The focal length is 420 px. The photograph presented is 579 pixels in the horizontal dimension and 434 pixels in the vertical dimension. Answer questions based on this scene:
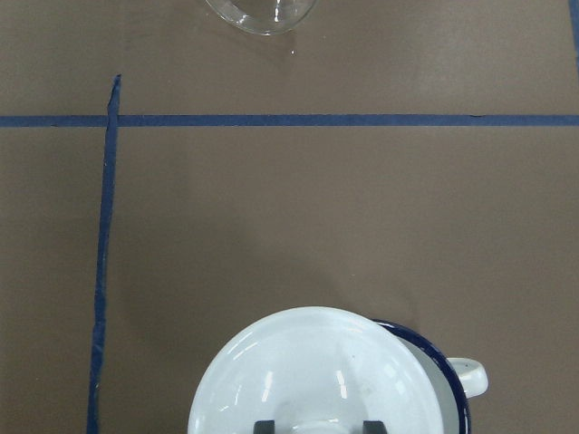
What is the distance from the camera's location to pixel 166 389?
1.051ft

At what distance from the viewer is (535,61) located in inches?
14.13

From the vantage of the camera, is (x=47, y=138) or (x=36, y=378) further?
(x=47, y=138)

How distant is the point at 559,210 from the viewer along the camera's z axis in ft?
1.121

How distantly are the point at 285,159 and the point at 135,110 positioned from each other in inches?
5.15

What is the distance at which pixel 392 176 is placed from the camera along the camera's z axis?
1.128ft

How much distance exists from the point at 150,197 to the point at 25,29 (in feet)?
0.603

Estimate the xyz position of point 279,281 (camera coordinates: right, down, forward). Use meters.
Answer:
(-0.008, 0.051, 0.332)

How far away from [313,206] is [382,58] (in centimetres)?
14.1

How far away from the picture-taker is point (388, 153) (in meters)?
0.346

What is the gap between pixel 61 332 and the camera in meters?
0.325

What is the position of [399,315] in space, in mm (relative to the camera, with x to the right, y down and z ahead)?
(86, 78, 330)

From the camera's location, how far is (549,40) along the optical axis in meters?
0.362

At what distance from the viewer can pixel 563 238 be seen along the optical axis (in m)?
0.339

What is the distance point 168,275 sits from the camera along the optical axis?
331 mm

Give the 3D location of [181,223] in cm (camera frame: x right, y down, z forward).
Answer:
(-8.6, 0.5, 33.7)

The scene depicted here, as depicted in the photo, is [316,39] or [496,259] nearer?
[496,259]

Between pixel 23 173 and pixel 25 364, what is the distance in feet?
0.494

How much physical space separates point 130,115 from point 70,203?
0.086 meters

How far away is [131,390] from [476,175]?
0.321 metres

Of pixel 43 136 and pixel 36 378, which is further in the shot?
pixel 43 136
